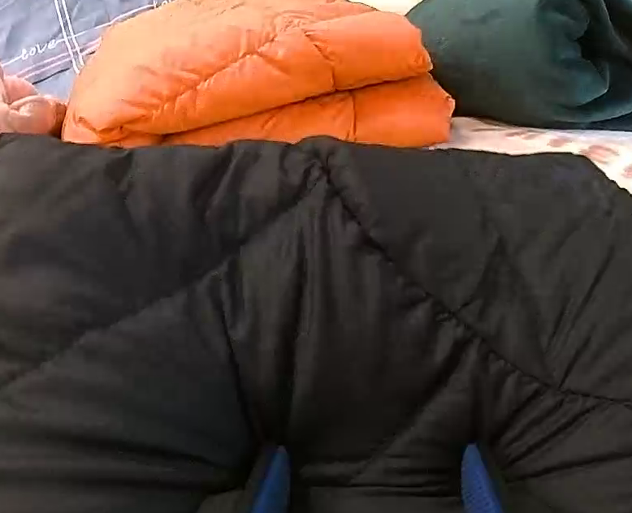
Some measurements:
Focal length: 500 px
Query: What's the as-the-crow-flies distance from the point at (413, 506) to the point at (567, 130) (centimetres)? Return JSON.
Result: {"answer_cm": 30.3}
Query: Camera distance of the point at (567, 130) (centimetres)? Return JSON.
Result: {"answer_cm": 31.5}
Query: Is the point at (569, 213) nearer than 20cm to the camera or not? Return JSON.
Result: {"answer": true}
Query: Tell me how much more distant the point at (404, 134) is than the point at (495, 504). Report lengths in centimetres. Return JSON.
Result: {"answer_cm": 20.0}
